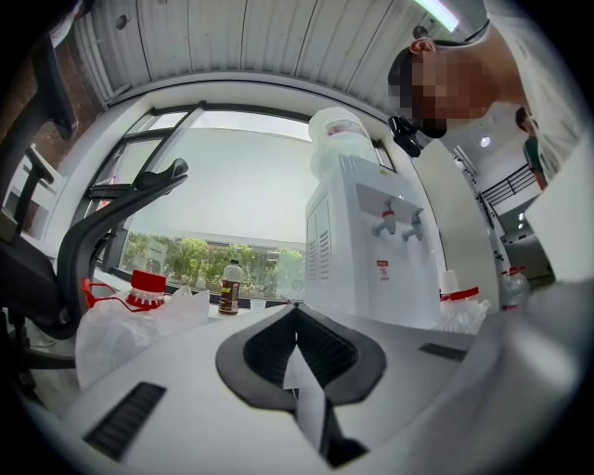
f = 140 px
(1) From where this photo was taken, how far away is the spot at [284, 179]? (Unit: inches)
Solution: 45.1 in
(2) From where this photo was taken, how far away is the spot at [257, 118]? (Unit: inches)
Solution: 55.1 in
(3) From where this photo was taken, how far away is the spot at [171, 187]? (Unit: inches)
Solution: 15.4 in
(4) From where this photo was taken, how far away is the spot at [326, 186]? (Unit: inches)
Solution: 14.7 in
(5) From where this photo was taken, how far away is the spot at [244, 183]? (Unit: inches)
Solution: 41.5 in
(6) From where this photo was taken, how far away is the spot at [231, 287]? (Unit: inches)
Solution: 21.7 in
